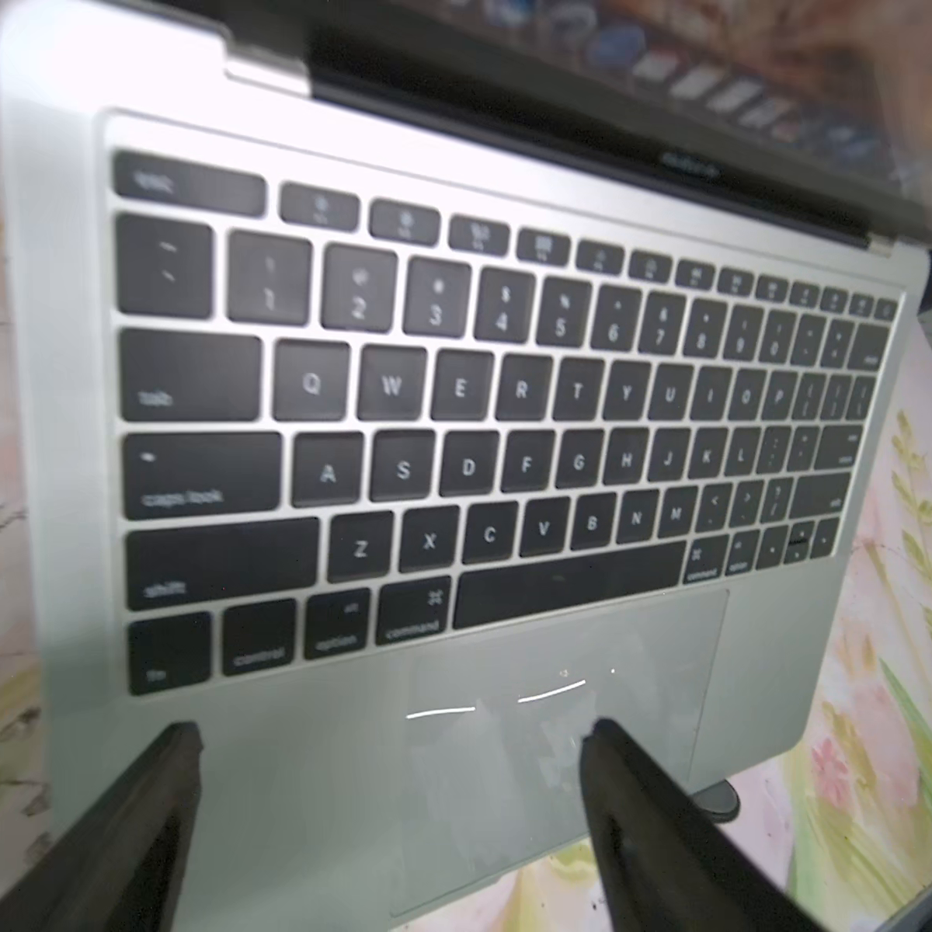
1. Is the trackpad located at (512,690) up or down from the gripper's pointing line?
down
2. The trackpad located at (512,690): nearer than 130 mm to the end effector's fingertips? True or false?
true
